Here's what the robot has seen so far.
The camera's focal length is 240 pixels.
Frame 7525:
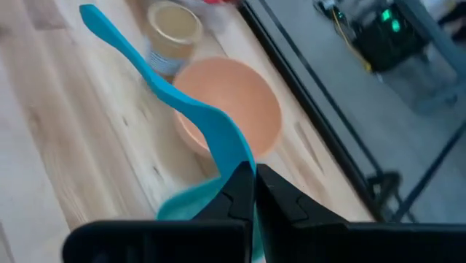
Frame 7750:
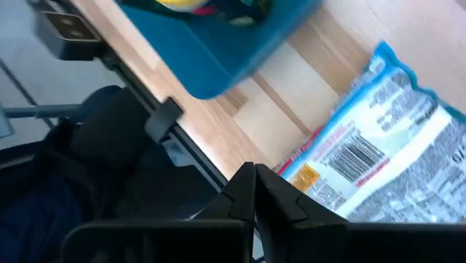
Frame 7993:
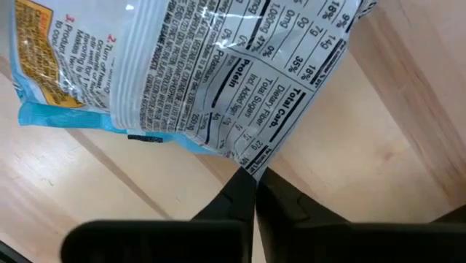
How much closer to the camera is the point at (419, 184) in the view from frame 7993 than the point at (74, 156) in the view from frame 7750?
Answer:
0.553 meters
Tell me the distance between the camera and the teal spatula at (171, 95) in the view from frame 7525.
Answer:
approximately 0.128 meters
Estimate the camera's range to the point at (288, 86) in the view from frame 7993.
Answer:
approximately 0.074 meters
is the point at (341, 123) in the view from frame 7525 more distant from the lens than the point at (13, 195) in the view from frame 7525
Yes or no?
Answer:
yes
